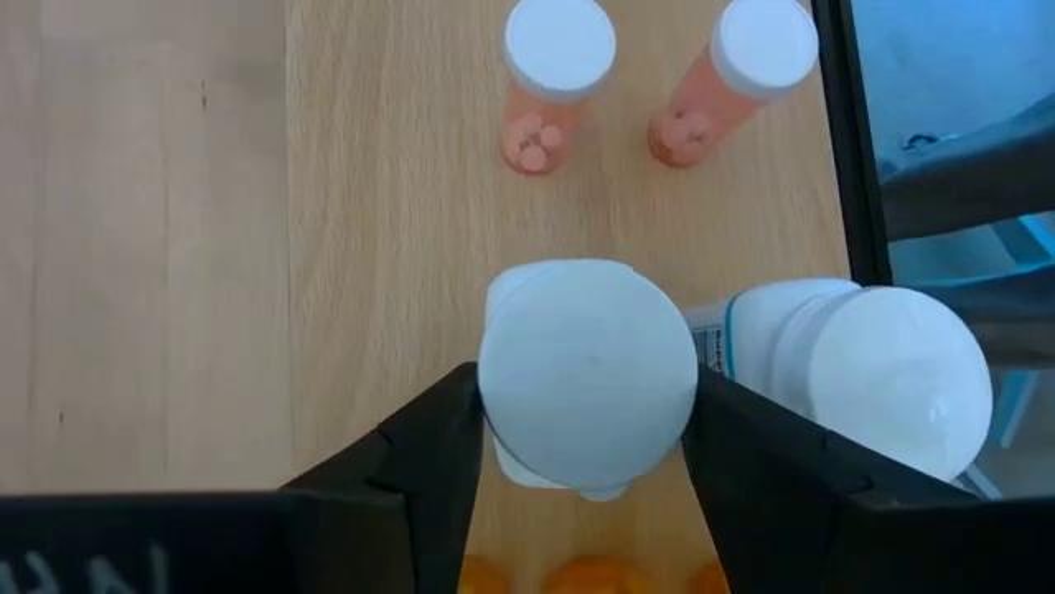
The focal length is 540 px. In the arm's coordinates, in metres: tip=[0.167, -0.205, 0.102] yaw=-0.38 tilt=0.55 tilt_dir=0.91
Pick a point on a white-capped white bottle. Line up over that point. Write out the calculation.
White-capped white bottle: pixel (587, 372)
Going straight down, the gripper lands at: (581, 395)
Error right in the image ≈ -0.005 m
Error up in the image ≈ 0.004 m
Image right, in the arm's axes = (cos(yaw), sin(yaw)) = (cos(-0.38), sin(-0.38)) = (0.929, -0.371)
Image up, in the arm's axes = (-sin(yaw), cos(yaw)) = (0.371, 0.929)
Move = error right × image right + error up × image up = -0.005 × (0.929, -0.371) + 0.004 × (0.371, 0.929) = (-0.003, 0.006) m
Target = tip + move = (0.167, -0.205) + (-0.003, 0.006) = (0.164, -0.199) m
Length of the move = √((-0.003)² + 0.006²) = 0.007 m
Already lined up (within 0.02 m)? 0.007 < 0.02, so yes
